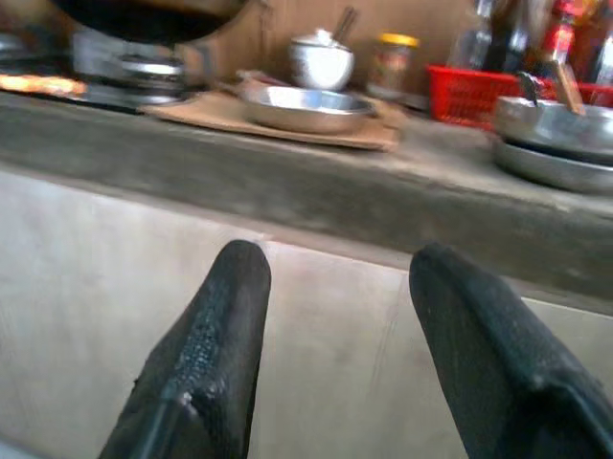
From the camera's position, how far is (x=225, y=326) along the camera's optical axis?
0.065 meters

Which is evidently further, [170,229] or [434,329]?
[170,229]

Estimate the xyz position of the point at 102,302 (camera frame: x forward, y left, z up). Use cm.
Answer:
(55.0, 28.9, -11.1)

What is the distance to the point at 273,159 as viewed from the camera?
0.371 m

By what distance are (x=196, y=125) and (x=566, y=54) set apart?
0.553 m

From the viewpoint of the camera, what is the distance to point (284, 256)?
16.11 inches

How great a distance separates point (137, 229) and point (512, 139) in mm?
423

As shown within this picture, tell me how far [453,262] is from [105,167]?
44.5 cm

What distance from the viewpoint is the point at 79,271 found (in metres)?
0.537

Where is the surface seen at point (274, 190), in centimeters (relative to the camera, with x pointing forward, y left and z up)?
(38.3, 3.1, 3.3)

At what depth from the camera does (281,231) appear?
15.82 inches

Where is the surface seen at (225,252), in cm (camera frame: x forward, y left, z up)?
(9.3, 1.9, -0.7)

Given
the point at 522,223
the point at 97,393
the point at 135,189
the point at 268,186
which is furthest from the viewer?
the point at 97,393

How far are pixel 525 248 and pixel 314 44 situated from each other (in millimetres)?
568

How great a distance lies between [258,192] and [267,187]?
0.013 m

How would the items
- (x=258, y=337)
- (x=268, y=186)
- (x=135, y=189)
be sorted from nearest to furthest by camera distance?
(x=258, y=337), (x=268, y=186), (x=135, y=189)

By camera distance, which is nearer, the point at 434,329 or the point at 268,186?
the point at 434,329

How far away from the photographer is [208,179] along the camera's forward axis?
40.2 cm

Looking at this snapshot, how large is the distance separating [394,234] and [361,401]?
0.749ft

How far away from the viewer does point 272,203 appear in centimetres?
39.0

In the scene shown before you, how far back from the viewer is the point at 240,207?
1.326 feet

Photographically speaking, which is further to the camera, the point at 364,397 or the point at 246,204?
the point at 364,397

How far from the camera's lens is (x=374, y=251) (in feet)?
1.238
